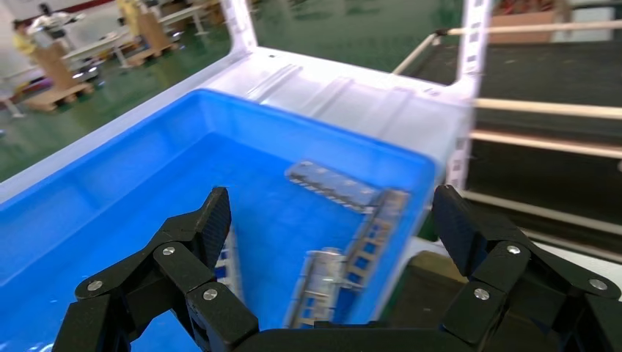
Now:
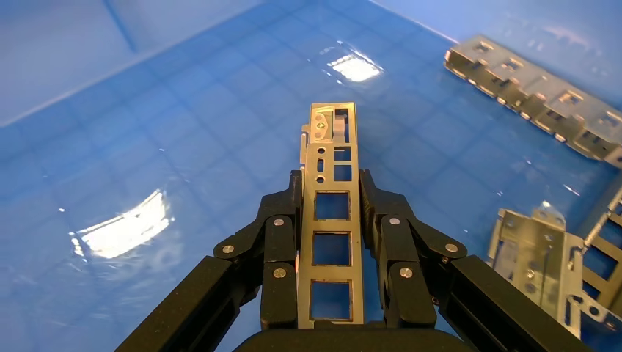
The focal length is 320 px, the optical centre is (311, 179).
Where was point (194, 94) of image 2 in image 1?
[144, 227]
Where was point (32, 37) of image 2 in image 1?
[37, 217]
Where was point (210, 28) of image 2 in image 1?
[146, 181]
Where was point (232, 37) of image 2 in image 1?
[162, 185]
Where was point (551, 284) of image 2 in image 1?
[333, 278]
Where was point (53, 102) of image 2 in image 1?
[47, 253]
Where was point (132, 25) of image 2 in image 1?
[97, 193]
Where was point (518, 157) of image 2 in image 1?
[328, 220]
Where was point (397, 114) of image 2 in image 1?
[266, 212]
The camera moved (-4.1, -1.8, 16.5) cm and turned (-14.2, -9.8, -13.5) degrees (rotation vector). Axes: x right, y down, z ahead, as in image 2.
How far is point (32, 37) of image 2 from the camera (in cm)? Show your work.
Match in image 1: (37, 217)
Lens distortion: small
Without the rotation = (37, 217) rotated by (14.2, 9.8, 13.5) degrees = (123, 85)
Disparity in x = 123 - 32 = 91 px
Pixels from centre = 123 - 311 = -188 px
Depth = (focal length * move right - pixels from centre * move ahead) / disparity = (320 * (-4.1) - (-188) * 16.5) / 91 = (-1312 - (-3102)) / 91 = 1790 / 91 = 19.7 cm
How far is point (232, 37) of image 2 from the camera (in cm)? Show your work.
Match in image 1: (162, 185)
Lens distortion: small
Without the rotation = (162, 185) rotated by (14.2, 9.8, 13.5) degrees = (232, 79)
Disparity in y = 79 - 37 = 42 px
Pixels from centre = 79 - 179 = -100 px
Depth = (focal length * move down - pixels from centre * move ahead) / disparity = (320 * (-1.8) - (-100) * 16.5) / 42 = (-576 - (-1650)) / 42 = 1074 / 42 = 25.6 cm
